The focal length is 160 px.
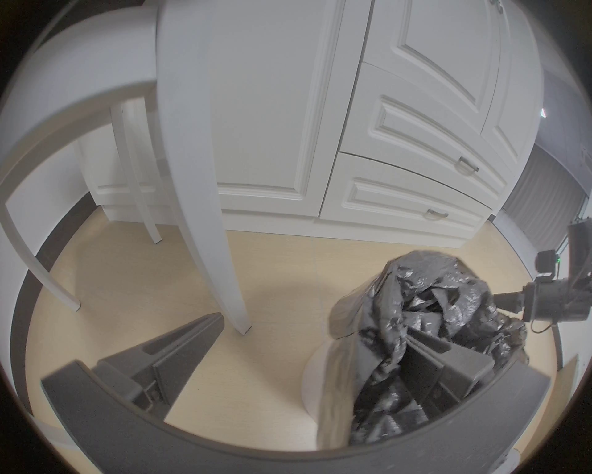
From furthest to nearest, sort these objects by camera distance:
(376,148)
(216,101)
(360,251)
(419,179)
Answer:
1. (360,251)
2. (419,179)
3. (376,148)
4. (216,101)

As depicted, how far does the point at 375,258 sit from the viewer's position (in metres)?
0.467

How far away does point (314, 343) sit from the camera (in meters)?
0.282

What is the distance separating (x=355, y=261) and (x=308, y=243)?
0.147 meters

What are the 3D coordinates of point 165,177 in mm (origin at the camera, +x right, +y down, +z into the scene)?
(-67, -31, 65)

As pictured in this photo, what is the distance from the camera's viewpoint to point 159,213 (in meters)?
0.393

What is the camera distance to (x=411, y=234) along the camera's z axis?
1.634 feet

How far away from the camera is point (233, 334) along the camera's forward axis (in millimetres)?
271

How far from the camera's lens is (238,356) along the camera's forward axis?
0.243 metres

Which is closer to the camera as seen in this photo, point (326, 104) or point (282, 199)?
point (326, 104)

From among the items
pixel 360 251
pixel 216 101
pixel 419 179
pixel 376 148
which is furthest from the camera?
pixel 360 251

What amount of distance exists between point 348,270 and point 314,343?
0.213 meters

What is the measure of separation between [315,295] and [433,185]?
43.8 centimetres

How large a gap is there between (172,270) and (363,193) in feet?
1.709

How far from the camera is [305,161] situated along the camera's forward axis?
12.55 inches

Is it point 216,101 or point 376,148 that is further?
point 376,148

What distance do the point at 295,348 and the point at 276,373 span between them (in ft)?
0.192

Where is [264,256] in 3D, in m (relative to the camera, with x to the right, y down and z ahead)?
(-0.083, 0.050, 0.417)

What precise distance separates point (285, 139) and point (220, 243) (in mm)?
265

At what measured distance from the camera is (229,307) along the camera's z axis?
17.4 centimetres

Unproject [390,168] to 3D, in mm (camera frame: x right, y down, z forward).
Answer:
(224, -163, 325)

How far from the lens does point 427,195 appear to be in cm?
37.5
